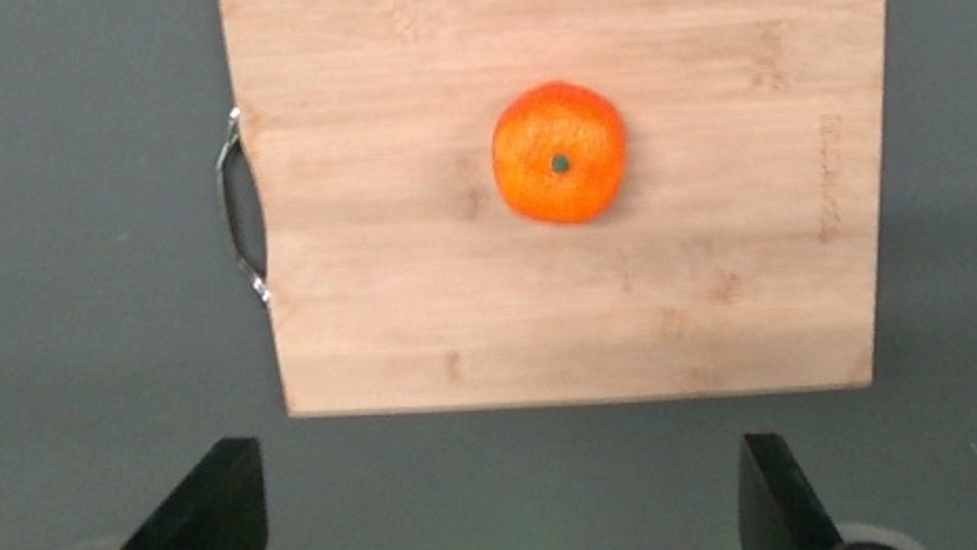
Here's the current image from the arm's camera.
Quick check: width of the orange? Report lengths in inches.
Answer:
Approx. 2.4 inches
